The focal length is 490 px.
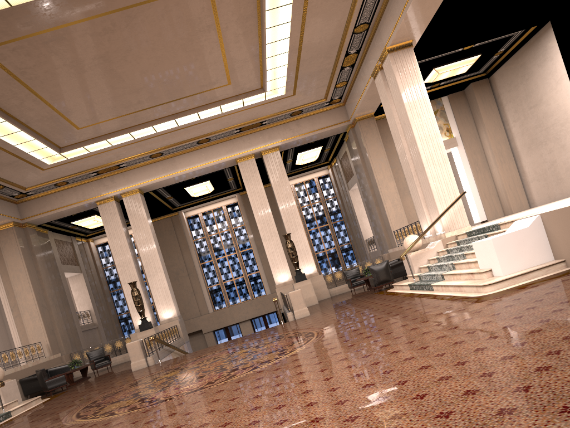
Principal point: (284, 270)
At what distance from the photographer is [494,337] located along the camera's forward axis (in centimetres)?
497

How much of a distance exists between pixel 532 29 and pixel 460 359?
15.4m

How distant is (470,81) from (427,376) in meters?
17.9

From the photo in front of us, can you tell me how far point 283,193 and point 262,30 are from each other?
25.5 feet

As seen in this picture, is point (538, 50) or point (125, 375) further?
point (538, 50)

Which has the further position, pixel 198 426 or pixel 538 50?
pixel 538 50

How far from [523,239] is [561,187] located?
34.8 ft

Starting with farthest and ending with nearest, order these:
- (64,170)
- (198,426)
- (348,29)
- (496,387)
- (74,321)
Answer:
1. (74,321)
2. (64,170)
3. (348,29)
4. (198,426)
5. (496,387)

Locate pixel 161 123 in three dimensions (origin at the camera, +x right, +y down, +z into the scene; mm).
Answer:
(-4083, -4820, 16169)

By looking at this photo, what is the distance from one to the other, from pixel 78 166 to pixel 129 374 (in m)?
8.46

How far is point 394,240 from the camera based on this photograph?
18.9 m

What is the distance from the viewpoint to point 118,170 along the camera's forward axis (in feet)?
62.9

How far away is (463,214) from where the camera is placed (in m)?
13.2

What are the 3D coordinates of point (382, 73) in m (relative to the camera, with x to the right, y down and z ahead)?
(2.84, -5.75, 14.33)

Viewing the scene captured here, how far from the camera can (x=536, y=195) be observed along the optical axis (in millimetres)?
18579

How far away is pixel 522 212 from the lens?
15.6 m

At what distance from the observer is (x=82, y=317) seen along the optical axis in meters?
22.9

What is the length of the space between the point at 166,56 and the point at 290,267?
49.8ft

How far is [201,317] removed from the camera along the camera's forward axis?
2565 centimetres

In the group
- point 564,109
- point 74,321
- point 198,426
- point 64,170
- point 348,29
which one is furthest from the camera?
point 74,321

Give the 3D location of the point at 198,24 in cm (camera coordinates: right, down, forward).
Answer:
(-199, -570, 1137)

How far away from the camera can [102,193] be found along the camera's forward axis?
1918cm

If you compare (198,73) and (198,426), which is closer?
(198,426)
